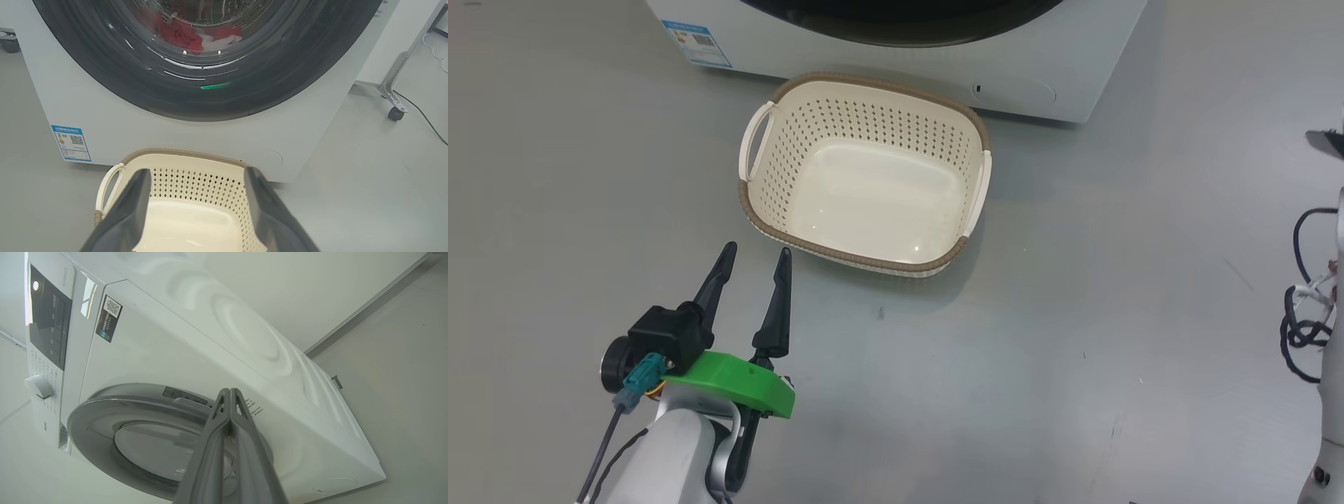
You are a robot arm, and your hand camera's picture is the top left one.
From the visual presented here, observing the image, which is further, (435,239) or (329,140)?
(329,140)

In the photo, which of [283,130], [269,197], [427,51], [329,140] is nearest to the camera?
[269,197]

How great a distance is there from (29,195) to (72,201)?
95mm

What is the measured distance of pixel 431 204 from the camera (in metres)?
0.701

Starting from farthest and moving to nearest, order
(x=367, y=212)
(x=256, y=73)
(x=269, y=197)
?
(x=367, y=212) > (x=256, y=73) > (x=269, y=197)

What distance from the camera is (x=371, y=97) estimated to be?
46.53 inches

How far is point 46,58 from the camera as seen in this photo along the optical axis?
0.368 meters

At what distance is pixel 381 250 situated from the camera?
1.794 ft

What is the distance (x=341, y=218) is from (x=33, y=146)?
800 mm

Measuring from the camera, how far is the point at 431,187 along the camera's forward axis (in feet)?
2.487

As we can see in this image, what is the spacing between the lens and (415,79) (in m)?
1.490

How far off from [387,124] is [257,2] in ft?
2.917

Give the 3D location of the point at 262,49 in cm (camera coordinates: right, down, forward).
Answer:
(5.6, -11.0, 36.9)

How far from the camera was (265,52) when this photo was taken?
36.7 centimetres

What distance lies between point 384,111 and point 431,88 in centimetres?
57.3

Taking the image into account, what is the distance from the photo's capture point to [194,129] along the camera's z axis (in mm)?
476

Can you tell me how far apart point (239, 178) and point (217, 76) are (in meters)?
0.213

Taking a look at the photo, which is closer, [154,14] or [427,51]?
[154,14]

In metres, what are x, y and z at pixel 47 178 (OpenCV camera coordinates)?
(-0.410, 0.120, 0.504)

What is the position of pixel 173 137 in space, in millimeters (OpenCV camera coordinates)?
(-102, 24, 484)

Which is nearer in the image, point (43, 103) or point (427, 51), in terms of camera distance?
point (43, 103)

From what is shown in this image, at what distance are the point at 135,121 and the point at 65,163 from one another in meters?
0.263

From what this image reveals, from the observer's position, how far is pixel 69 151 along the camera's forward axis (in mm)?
499
